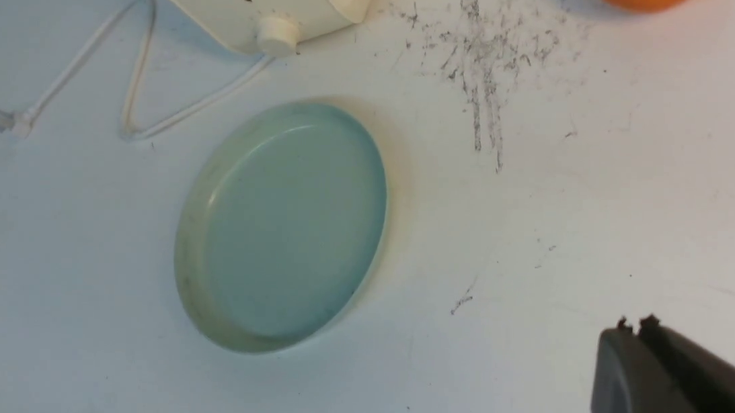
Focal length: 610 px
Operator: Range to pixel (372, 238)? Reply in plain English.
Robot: The depth of pixel (372, 238) is 0.413 meters.
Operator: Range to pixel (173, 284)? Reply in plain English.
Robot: The depth of pixel (173, 284) is 0.514 meters.
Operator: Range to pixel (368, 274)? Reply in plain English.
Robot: The depth of pixel (368, 274) is 0.398 meters.
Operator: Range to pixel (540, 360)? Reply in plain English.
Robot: The depth of pixel (540, 360) is 0.332 meters.
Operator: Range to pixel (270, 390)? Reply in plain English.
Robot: The depth of pixel (270, 390) is 0.425 meters.
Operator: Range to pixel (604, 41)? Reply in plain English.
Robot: The depth of pixel (604, 41) is 0.374 meters.
